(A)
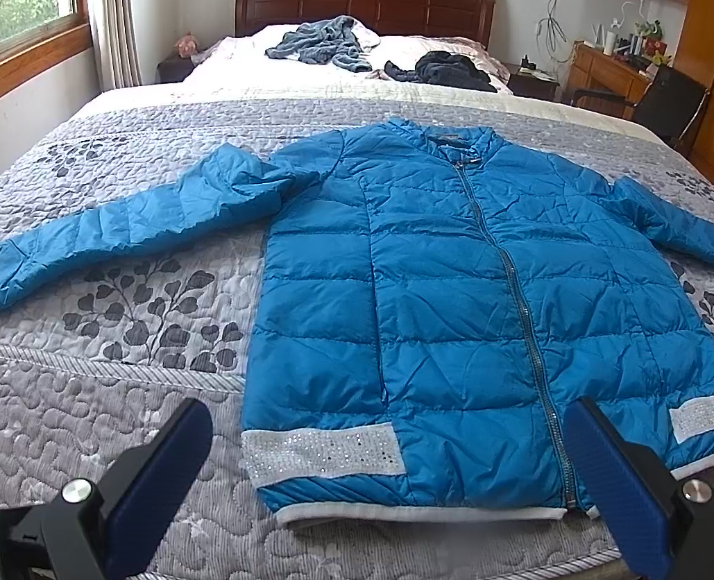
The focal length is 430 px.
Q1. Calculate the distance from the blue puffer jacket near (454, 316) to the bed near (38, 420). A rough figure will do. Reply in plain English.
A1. Approximately 35 cm.

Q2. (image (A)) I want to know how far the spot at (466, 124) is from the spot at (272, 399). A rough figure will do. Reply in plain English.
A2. Roughly 64 cm.

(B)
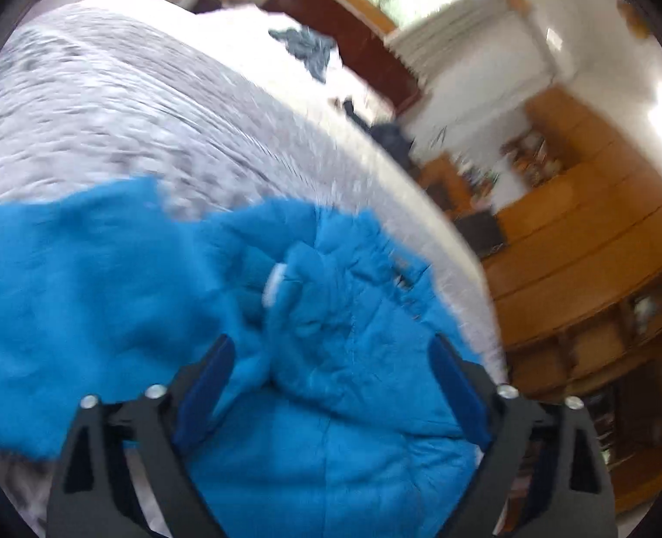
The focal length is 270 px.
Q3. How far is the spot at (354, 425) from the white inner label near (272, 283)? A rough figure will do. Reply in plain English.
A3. Best guess: 14 cm.

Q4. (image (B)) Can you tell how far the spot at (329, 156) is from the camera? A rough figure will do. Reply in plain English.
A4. Roughly 42 cm from the viewpoint.

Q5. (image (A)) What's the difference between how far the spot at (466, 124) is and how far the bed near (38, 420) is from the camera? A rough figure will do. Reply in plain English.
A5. Just about 46 cm.

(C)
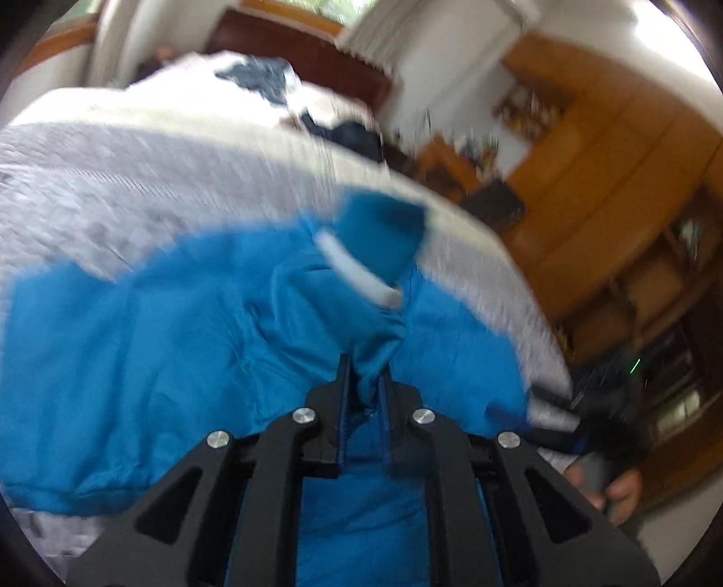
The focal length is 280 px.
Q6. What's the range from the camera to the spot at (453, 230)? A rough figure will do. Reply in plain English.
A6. Around 68 cm.

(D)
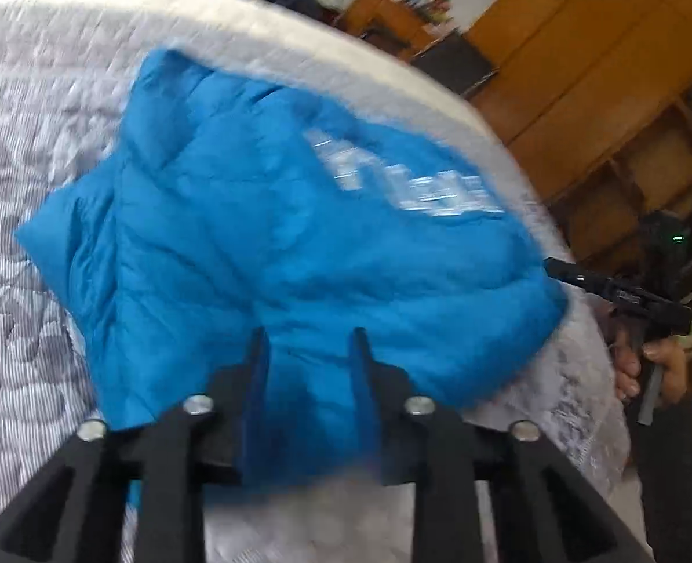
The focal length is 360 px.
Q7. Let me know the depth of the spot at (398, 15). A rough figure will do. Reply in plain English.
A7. 200 cm.

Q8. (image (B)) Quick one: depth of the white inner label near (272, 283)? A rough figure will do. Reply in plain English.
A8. 20 cm, roughly.

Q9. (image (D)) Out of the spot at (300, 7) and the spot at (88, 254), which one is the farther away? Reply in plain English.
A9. My answer is the spot at (300, 7).

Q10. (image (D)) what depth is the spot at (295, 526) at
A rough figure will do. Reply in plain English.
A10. Maybe 17 cm.

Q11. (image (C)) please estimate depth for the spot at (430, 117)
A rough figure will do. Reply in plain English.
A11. That's 242 cm.

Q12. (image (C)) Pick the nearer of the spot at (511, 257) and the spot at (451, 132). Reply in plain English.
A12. Pretty sure it's the spot at (511, 257).

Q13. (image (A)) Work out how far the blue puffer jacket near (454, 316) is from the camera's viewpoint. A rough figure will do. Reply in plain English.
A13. Somewhere near 32 cm.

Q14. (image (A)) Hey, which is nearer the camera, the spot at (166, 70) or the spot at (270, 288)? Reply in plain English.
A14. It looks like the spot at (270, 288) is nearer.

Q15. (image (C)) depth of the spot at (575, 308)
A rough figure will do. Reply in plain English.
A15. The spot at (575, 308) sits about 128 cm away.

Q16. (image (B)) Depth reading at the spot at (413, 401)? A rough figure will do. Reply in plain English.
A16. Depth: 26 cm.

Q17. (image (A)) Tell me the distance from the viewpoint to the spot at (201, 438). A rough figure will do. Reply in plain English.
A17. Close to 10 cm.

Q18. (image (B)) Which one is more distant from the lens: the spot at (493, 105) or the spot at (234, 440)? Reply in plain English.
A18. The spot at (493, 105) is the farther one.

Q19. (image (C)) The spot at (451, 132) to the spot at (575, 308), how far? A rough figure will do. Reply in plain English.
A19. Looks like 230 cm.

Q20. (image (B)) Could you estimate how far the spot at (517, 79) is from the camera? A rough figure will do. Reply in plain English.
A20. Roughly 177 cm.

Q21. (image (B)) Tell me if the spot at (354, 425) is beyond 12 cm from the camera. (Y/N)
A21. Y

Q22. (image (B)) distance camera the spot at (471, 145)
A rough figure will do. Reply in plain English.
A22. Looks like 256 cm.

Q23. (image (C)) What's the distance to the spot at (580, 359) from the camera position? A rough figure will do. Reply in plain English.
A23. 136 cm from the camera.

